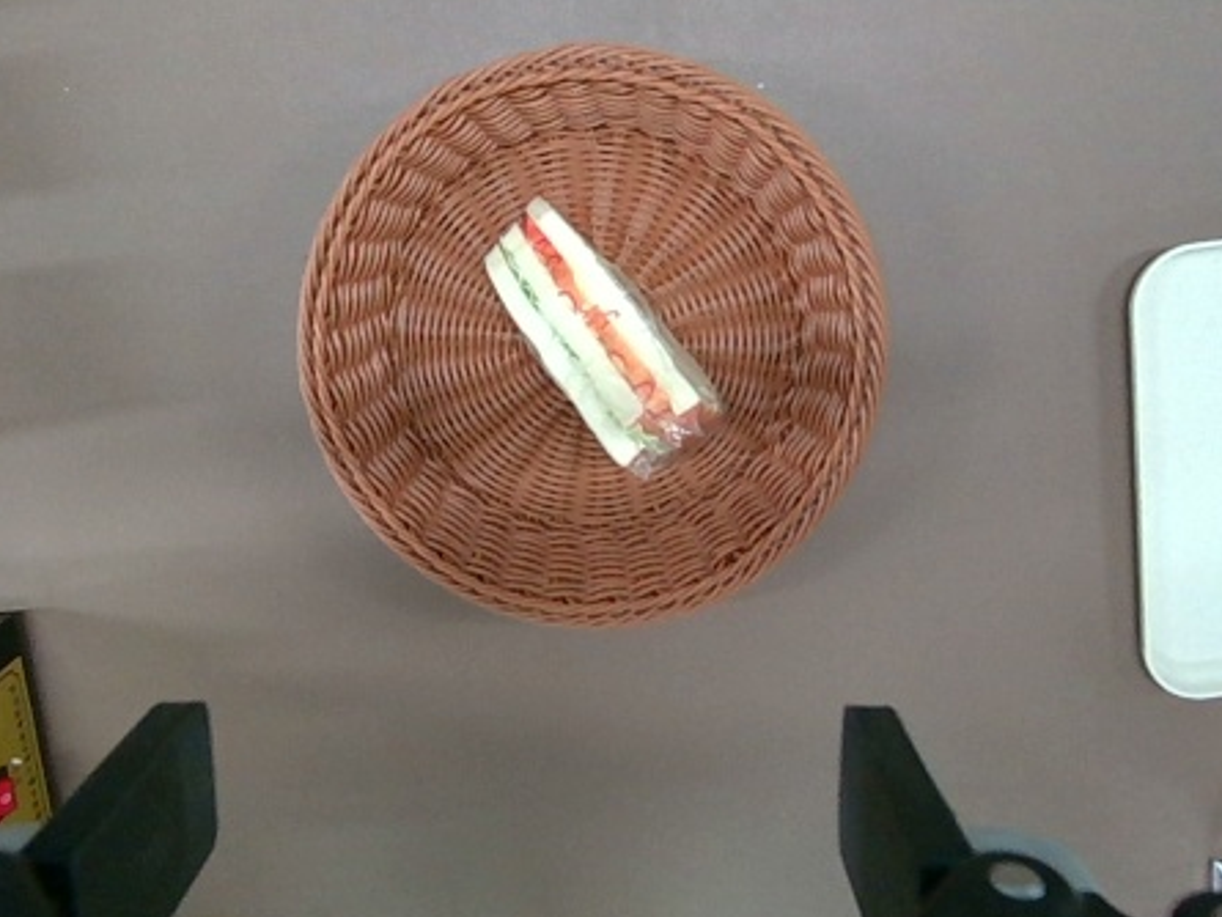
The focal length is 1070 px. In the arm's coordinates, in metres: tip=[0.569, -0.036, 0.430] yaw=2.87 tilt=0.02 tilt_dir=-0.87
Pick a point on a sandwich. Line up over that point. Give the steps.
Sandwich: at (600, 339)
Going straight down, the gripper lands at: (592, 387)
Offset right in the picture ≈ 0.004 m
Offset up in the picture ≈ 0.021 m
Picture right, in the arm's axes = (cos(yaw), sin(yaw)) = (cos(2.87), sin(2.87)) = (-0.963, 0.268)
Picture up, in the arm's axes = (-sin(yaw), cos(yaw)) = (-0.268, -0.963)
Move = offset right × picture right + offset up × picture up = 0.004 × (-0.963, 0.268) + 0.021 × (-0.268, -0.963) = (-0.009, -0.019) m
Target = tip + move = (0.569, -0.036) + (-0.009, -0.019) = (0.560, -0.055) m
Distance to move = √((-0.009)² + (-0.019)²) = 0.021 m
Lined up before the move (within 0.02 m)? 0.021 ≥ 0.02, so no
